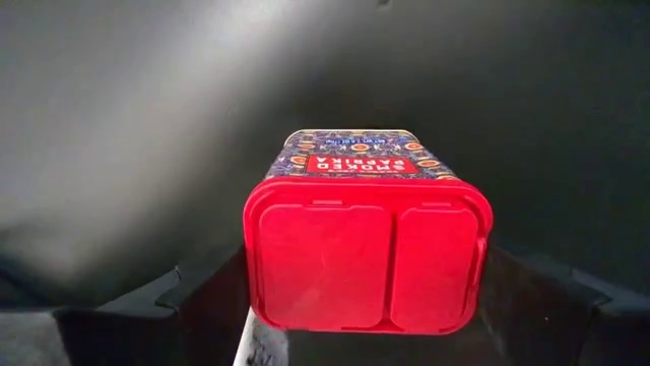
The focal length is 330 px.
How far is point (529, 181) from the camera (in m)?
0.175
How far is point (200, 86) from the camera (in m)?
0.142
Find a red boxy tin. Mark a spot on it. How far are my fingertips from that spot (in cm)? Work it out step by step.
Where the fingertips would meet: pixel (358, 244), depth ~ 11.0 cm
Red boxy tin: pixel (369, 224), depth ~ 8.3 cm
Ahead = object depth - fingertip depth = 8.3 - 11.0 = -2.7 cm
Right of the fingertips ~ 0.0 cm
Down from the fingertips ~ -1.0 cm
Total distance = sqrt(ahead**2 + right**2 + down**2) = sqrt((-2.7)**2 + 0.0**2 + (-1.0)**2) = 2.9 cm
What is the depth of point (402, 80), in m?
0.150
